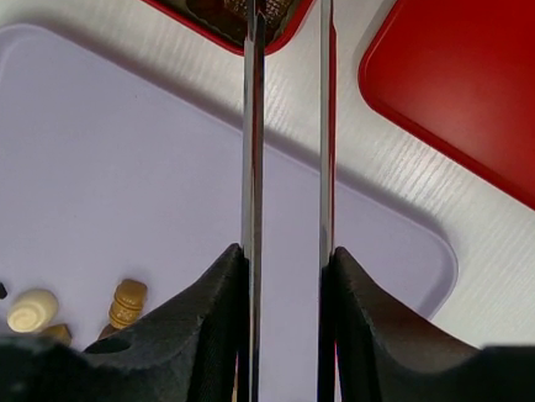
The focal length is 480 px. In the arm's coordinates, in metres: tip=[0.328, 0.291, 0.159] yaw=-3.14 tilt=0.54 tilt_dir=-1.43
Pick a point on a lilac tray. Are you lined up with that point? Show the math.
Lilac tray: pixel (93, 179)
Where the gripper would land: (311, 147)
Offset right in the image ≈ -0.135 m
Offset up in the image ≈ -0.024 m
Image right, in the arm's axes = (cos(yaw), sin(yaw)) = (cos(-3.14), sin(-3.14)) = (-1.000, -0.002)
Image up, in the arm's axes = (-sin(yaw), cos(yaw)) = (0.002, -1.000)
Move = offset right × image right + offset up × image up = -0.135 × (-1.000, -0.002) + (-0.024) × (0.002, -1.000) = (0.135, 0.024) m
Goal = tip + move = (0.328, 0.291) + (0.135, 0.024) = (0.463, 0.315) m
Distance to move = √(0.135² + 0.024²) = 0.137 m
Lined up (within 0.02 m)? 0.137 ≥ 0.02, so no
